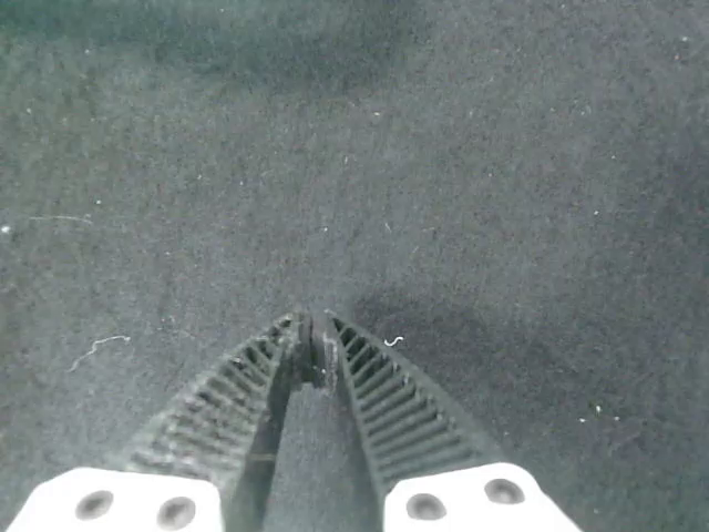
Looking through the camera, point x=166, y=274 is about 0.144 metres away.
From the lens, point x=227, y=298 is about 0.142 metres away.
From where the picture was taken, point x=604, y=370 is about 0.136 metres away.
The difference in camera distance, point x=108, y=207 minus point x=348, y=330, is 0.028 metres.
